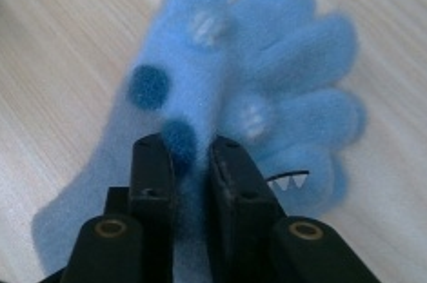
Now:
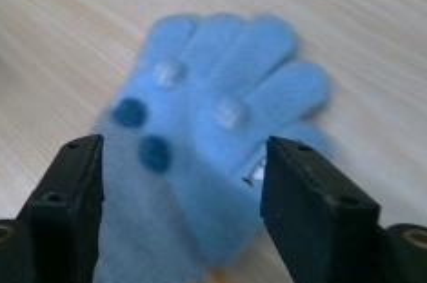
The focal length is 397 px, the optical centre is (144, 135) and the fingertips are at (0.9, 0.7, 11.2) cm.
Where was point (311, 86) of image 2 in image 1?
[345, 116]
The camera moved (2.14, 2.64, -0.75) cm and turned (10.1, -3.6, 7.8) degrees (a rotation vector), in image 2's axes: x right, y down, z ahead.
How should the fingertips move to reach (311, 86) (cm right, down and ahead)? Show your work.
Match in image 1: (345, 116)
Lens distortion: small
With the camera's turn undone = (345, 116) rotated by (-10.1, 3.6, -7.8) degrees = (378, 157)
Parallax in y = 157 - 86 = 71 px
Pixels from centre = 157 - 135 = 22 px
Depth = (focal length × move down - pixels from centre × move ahead) / parallax = (397 × 2.64 - 22 × (-0.75)) / 71 = (1048.08 - (-16.5)) / 71 = 1064.58 / 71 = 15.0 cm
Right of the camera = (x - centre x) × depth / focal length = (311 - 144) × 15.0 / 397 = 6.3 cm
Down from the camera = (y - centre y) × depth / focal length = (86 - 135) × 15.0 / 397 = -1.9 cm
Offset = (right, down, depth) - fingertips = (6.3, -1.9, 15.0) - (0.9, 0.7, 11.2) = (5.4, -2.6, 3.8) cm
Between the fingers? no
